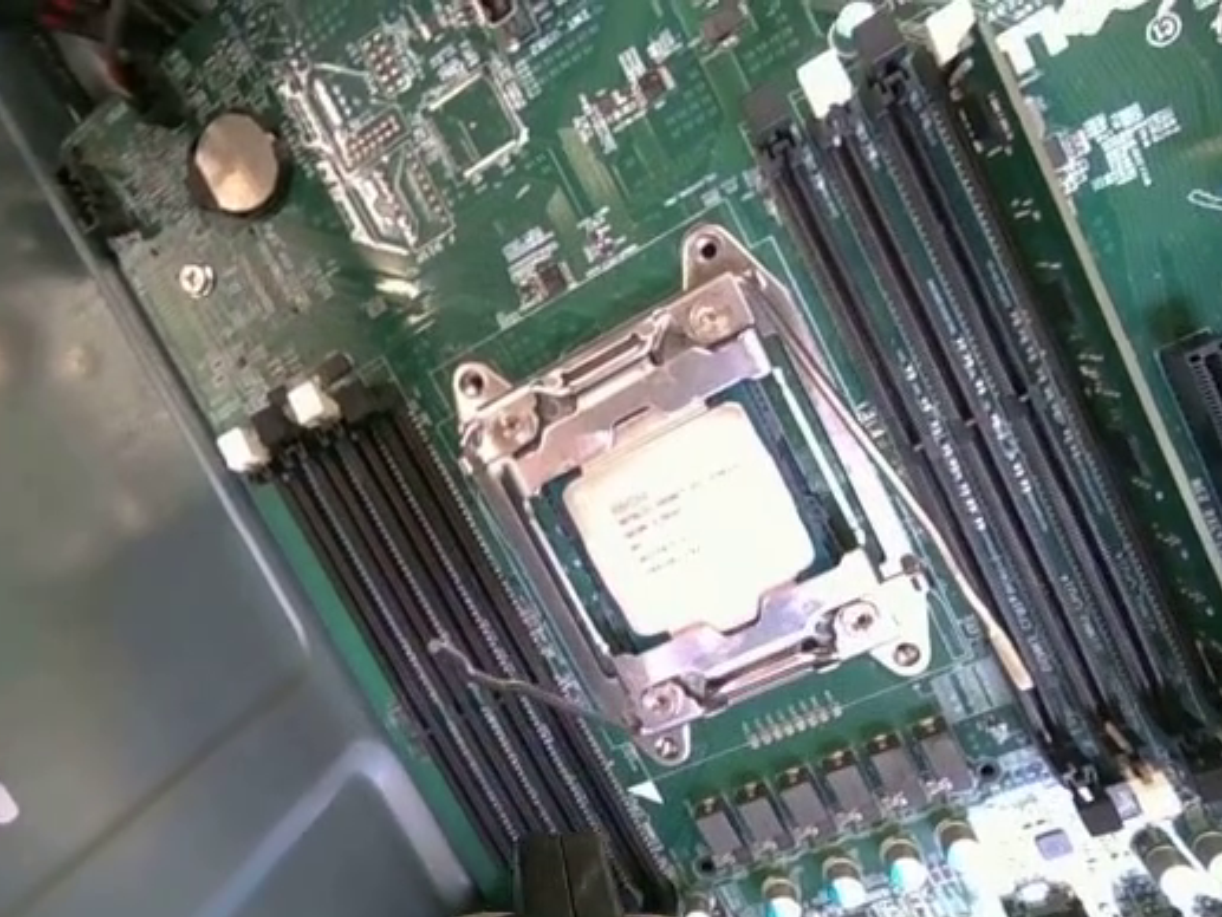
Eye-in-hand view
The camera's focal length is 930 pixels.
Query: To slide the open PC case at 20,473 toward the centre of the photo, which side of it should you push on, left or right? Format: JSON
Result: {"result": "left"}
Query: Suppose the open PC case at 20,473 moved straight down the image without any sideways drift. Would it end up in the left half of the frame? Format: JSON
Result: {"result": "yes"}
